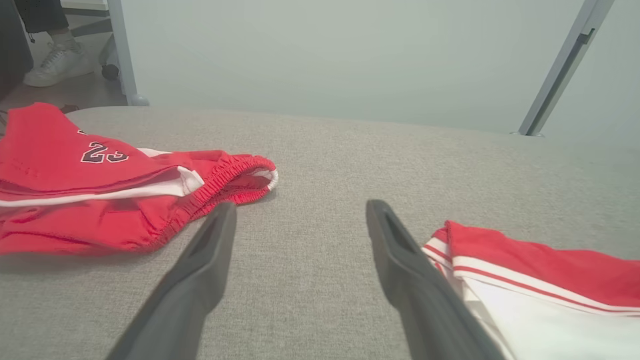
Guess how far the surface at (x=555, y=195) is from the lens. (Unit: millimeters) No need to be exact. Use a full sentence. -> From the viewpoint of this photo, the surface at (x=555, y=195) is 377 mm away.
i need the depth for the surface at (x=82, y=122)
(Unit: millimeters) No need to be exact. Use a full sentence. -> The depth of the surface at (x=82, y=122) is 426 mm.
What's the range from the camera to the surface at (x=607, y=106)? (Unit: millimeters) No need to be exact. Use a full sentence. -> The surface at (x=607, y=106) has a depth from the camera of 853 mm.
